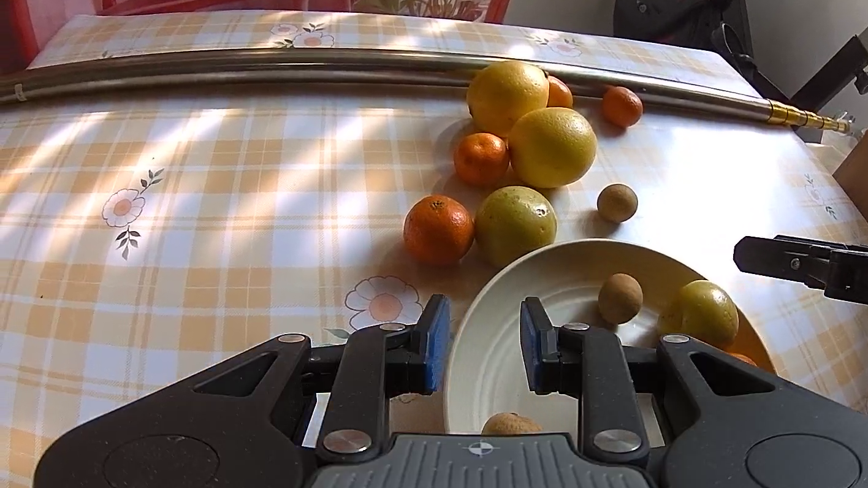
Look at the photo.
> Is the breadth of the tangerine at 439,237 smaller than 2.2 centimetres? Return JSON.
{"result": false}
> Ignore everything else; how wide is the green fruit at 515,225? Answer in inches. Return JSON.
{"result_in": 1.8}
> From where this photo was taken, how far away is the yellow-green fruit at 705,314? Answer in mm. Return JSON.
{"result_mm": 217}
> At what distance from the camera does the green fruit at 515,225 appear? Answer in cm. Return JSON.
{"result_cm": 24.2}
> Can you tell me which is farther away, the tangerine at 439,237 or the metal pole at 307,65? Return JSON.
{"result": "metal pole"}
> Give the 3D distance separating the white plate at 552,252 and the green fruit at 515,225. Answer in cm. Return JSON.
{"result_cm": 2.5}
